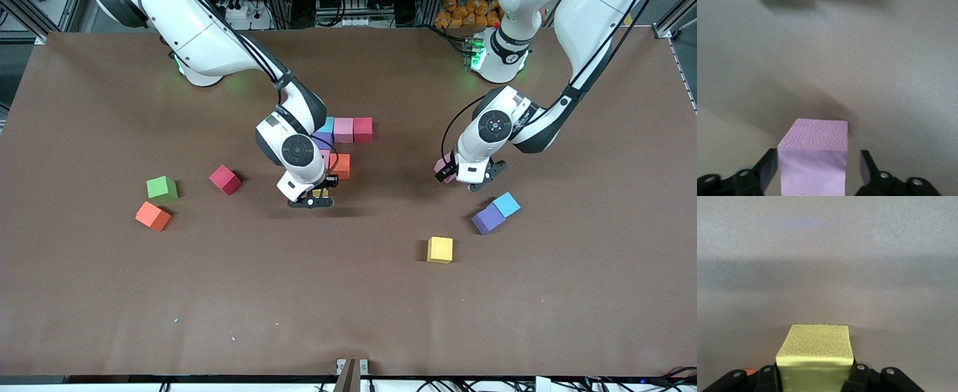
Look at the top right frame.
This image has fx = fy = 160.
Tell me the sideways offset of the pink cube at pixel x=813, y=161 relative to the end effector.
left: 0.2 centimeters
